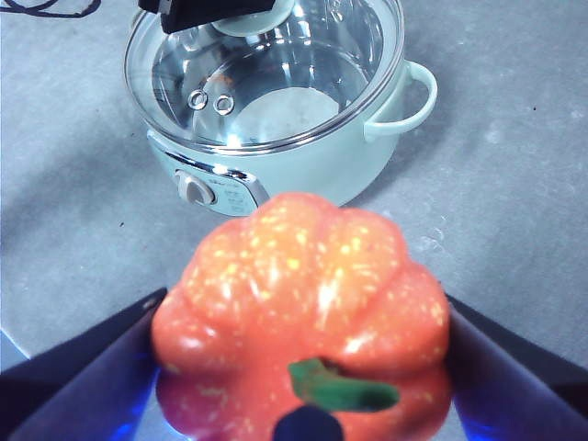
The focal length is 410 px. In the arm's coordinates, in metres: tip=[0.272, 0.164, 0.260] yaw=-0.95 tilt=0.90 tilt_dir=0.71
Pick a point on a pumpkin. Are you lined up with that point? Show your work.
Pumpkin: at (303, 302)
Where the gripper would land, going straight down: (300, 299)
Offset right in the picture ≈ 0.005 m
Offset up in the picture ≈ -0.016 m
Picture right, in the arm's axes = (cos(yaw), sin(yaw)) = (cos(-0.95), sin(-0.95)) = (0.582, -0.813)
Picture up, in the arm's axes = (-sin(yaw), cos(yaw)) = (0.813, 0.582)
Move = offset right × picture right + offset up × picture up = 0.005 × (0.582, -0.813) + (-0.016) × (0.813, 0.582) = (-0.010, -0.013) m
Goal = tip + move = (0.272, 0.164) + (-0.010, -0.013) = (0.262, 0.151) m
Distance to move = √((-0.010)² + (-0.013)²) = 0.016 m
Lined up (within 0.02 m)? 0.016 < 0.02, so yes
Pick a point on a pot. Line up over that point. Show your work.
Pot: at (303, 171)
Where the gripper would land, going straight down: (300, 299)
Offset right in the picture ≈ -0.012 m
Offset up in the picture ≈ 0.154 m
Picture right, in the arm's axes = (cos(yaw), sin(yaw)) = (cos(-0.95), sin(-0.95)) = (0.582, -0.813)
Picture up, in the arm's axes = (-sin(yaw), cos(yaw)) = (0.813, 0.582)
Move = offset right × picture right + offset up × picture up = -0.012 × (0.582, -0.813) + 0.154 × (0.813, 0.582) = (0.118, 0.099) m
Goal = tip + move = (0.272, 0.164) + (0.118, 0.099) = (0.390, 0.263) m
Distance to move = √(0.118² + 0.099²) = 0.154 m
Lined up to begin with (within 0.02 m)? 0.154 ≥ 0.02, so no
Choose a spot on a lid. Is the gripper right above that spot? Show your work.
Lid: at (277, 74)
Where the gripper would land, going straight down: (300, 299)
Offset right in the picture ≈ -0.049 m
Offset up in the picture ≈ 0.334 m
Picture right, in the arm's axes = (cos(yaw), sin(yaw)) = (cos(-0.95), sin(-0.95)) = (0.582, -0.813)
Picture up, in the arm's axes = (-sin(yaw), cos(yaw)) = (0.813, 0.582)
Move = offset right × picture right + offset up × picture up = -0.049 × (0.582, -0.813) + 0.334 × (0.813, 0.582) = (0.243, 0.234) m
Goal = tip + move = (0.272, 0.164) + (0.243, 0.234) = (0.515, 0.398) m
Distance to move = √(0.243² + 0.234²) = 0.337 m
Lined up (within 0.02 m)? 0.337 ≥ 0.02, so no
